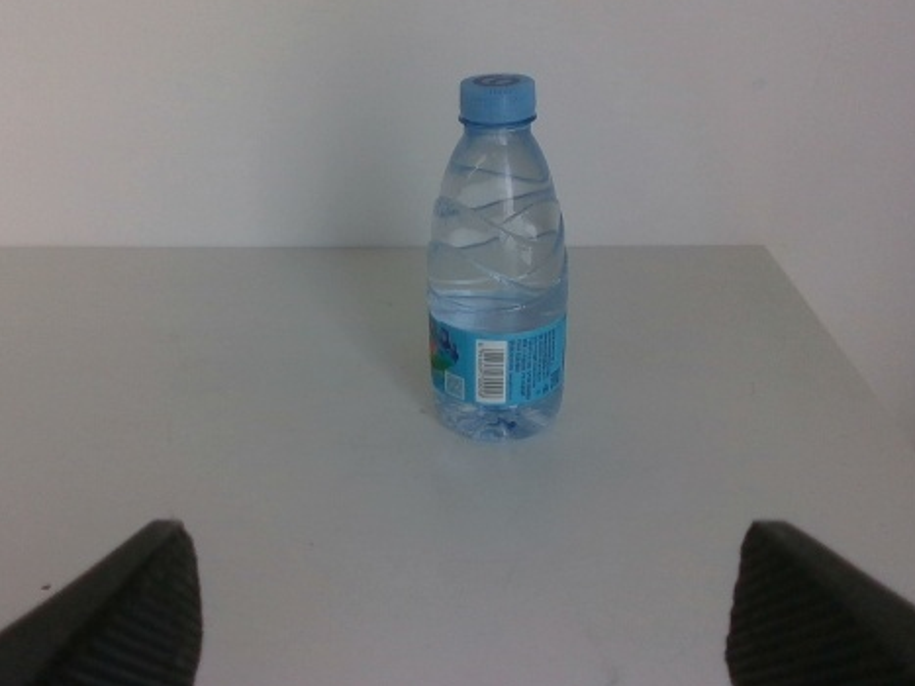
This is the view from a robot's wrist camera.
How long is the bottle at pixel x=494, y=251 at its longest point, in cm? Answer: about 16.0 centimeters
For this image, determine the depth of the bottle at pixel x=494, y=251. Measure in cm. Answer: about 36.5 centimeters
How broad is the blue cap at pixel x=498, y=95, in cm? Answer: about 2.9 centimeters
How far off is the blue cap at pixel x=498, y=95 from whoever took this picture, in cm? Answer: about 34.6 centimeters
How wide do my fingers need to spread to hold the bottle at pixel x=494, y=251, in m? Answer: about 0.059 meters
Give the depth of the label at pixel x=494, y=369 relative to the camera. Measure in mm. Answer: about 385 millimeters
